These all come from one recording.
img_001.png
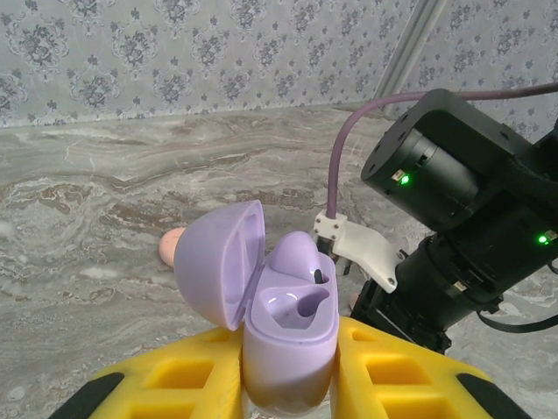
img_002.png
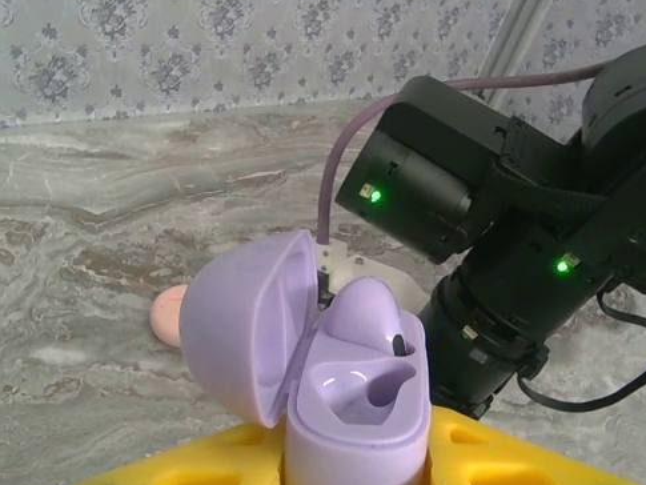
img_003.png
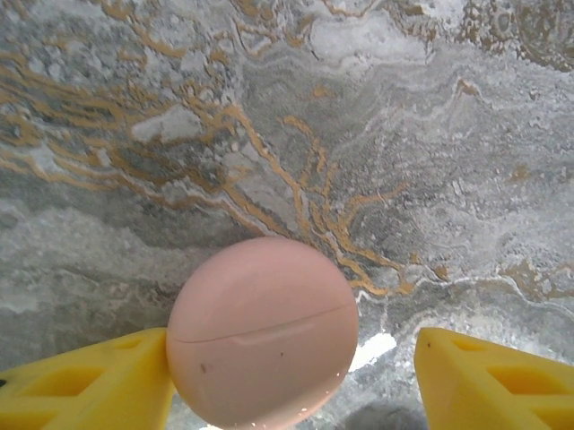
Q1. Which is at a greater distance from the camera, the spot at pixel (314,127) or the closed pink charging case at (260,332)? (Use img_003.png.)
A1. the spot at pixel (314,127)

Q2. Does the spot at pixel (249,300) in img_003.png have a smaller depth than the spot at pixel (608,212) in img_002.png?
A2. yes

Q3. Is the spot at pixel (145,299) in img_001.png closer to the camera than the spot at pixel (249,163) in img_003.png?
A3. no

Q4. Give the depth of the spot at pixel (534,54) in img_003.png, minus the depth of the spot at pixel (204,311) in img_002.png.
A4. 5.3 cm

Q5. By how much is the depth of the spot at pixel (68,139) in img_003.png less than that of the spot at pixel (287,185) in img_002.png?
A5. 45.6 cm

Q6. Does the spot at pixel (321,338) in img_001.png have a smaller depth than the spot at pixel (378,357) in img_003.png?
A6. yes

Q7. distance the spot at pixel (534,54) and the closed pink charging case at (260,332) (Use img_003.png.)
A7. 13.6 cm

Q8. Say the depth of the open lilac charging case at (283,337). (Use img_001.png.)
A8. 6.6 cm

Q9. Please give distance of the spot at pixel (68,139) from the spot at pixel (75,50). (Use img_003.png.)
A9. 2.0 cm

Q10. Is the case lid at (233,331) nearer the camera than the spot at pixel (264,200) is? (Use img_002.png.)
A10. yes

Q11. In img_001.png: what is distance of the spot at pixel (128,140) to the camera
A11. 49.8 cm

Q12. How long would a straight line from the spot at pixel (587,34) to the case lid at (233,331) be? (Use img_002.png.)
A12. 84.5 cm

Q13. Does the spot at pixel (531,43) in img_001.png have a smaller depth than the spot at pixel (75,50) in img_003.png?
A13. no

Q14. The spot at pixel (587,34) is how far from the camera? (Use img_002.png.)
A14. 74.3 cm

